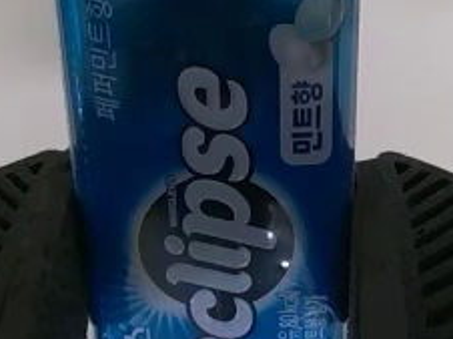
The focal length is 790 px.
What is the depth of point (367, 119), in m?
0.20
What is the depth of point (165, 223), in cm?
10.4
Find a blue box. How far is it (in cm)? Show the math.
Pixel: (207, 29)
Edges: (75, 181), (352, 176)
Apparent span = √((352 − 75)² + (181 − 176)²) = 277 px
Real span ≈ 3.6 cm
Distance = focal length × real span ÷ apparent span = 790 × 3.6 ÷ 277 = 10.3 cm
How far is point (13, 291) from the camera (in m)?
0.09
